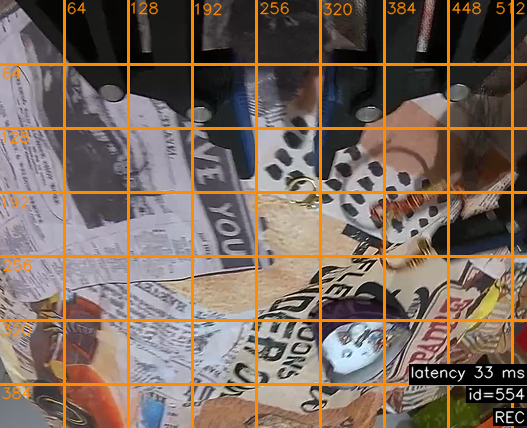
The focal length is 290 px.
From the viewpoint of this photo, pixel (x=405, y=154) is 0.154 m away.
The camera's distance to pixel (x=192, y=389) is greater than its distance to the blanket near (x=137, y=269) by 0.097 m.
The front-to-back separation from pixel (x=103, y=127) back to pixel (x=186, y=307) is 0.067 m.
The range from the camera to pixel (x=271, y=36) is 0.113 m.
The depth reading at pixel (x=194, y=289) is 0.215 m.
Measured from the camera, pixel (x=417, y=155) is 0.154 m away.
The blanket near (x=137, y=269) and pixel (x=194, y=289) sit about 0.052 m from each other.
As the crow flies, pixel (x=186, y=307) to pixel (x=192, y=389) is 0.179 m.
